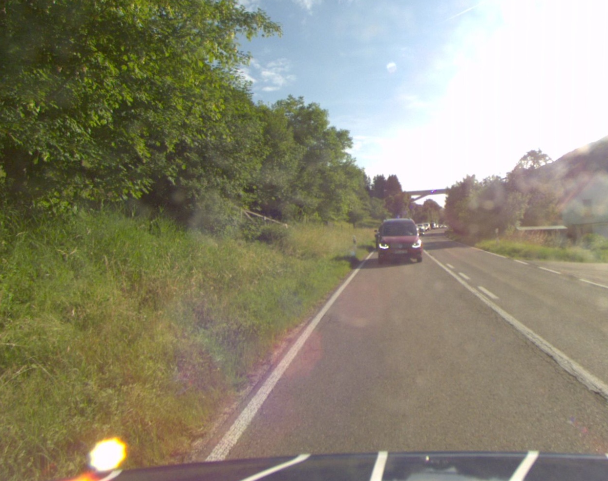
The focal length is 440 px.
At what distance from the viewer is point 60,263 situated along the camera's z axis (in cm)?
838

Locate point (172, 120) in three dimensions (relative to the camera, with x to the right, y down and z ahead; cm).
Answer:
(-320, -307, 1209)

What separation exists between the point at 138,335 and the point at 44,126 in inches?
168

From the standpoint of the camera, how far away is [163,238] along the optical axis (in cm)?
1233

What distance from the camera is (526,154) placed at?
3633 centimetres

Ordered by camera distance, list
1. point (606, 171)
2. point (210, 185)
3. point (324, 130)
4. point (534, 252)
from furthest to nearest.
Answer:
point (606, 171)
point (324, 130)
point (534, 252)
point (210, 185)

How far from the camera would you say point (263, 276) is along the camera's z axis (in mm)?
11904

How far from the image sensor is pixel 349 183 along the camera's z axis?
133ft

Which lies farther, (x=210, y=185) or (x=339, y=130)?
(x=339, y=130)

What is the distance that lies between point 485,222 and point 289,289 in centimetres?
2372

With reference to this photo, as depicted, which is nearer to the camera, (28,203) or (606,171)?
(28,203)

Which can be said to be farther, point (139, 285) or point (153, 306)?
point (139, 285)

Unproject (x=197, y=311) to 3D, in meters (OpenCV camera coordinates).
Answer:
(-1.64, 1.15, 7.77)

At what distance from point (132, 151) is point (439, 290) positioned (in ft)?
30.1

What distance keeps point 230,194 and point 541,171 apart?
28.4 meters

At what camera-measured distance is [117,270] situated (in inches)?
362

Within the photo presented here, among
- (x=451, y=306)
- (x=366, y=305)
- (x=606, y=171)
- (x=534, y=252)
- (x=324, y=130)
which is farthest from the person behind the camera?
(x=606, y=171)

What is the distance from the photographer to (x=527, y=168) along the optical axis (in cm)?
3523

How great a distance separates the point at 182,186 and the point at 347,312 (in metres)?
7.05

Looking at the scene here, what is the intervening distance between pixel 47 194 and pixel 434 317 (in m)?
7.10

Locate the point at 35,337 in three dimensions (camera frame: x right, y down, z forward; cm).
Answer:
(-281, 104, 549)

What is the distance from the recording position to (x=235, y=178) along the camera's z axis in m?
18.5

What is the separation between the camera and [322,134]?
129ft
